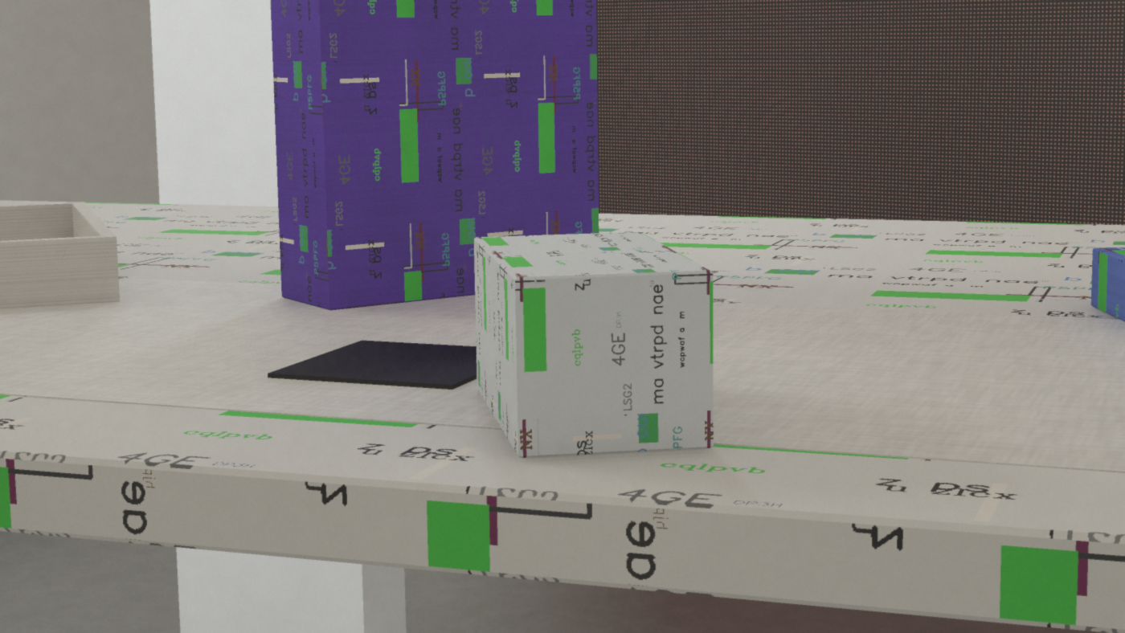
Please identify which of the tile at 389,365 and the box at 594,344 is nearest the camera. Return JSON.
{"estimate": "box"}
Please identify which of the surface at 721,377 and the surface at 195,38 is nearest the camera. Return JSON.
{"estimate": "surface at 721,377"}
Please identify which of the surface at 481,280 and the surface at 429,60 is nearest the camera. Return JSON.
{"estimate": "surface at 481,280"}
